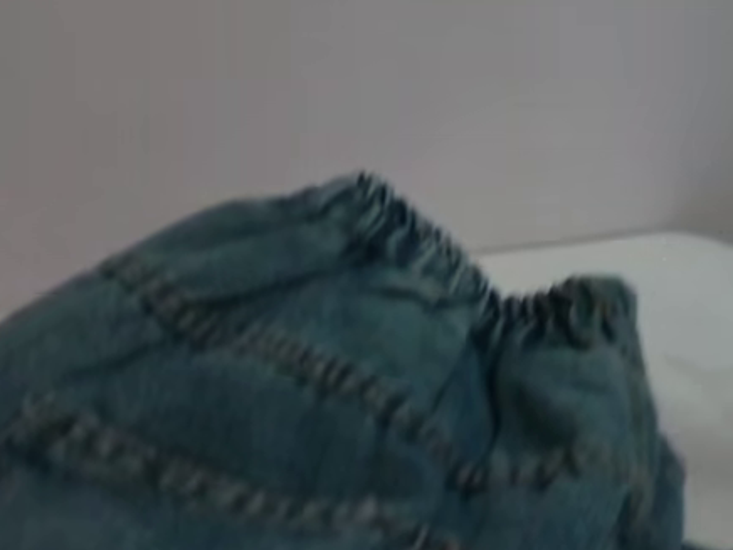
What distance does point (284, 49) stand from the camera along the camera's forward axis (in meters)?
0.500

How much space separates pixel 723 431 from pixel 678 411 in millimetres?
22

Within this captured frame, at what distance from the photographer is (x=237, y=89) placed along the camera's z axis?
0.492m

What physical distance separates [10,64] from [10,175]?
4.5 cm

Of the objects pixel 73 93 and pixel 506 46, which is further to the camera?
pixel 506 46

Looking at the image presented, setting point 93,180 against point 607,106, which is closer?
point 93,180

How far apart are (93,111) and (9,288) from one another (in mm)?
84

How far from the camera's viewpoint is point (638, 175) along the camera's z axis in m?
0.702

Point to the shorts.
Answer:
(283, 451)

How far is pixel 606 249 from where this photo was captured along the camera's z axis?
0.704 meters

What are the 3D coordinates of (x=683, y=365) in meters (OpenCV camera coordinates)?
(0.160, 0.046, 0.516)

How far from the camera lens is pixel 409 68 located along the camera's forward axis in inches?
21.71

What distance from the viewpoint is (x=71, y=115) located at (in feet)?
1.446

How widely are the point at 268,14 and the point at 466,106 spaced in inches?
5.70

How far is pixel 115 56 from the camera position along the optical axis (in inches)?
17.64

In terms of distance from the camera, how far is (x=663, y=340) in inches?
21.54

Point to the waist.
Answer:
(432, 258)

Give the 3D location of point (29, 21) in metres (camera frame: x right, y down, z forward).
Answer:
(-0.135, -0.102, 0.417)
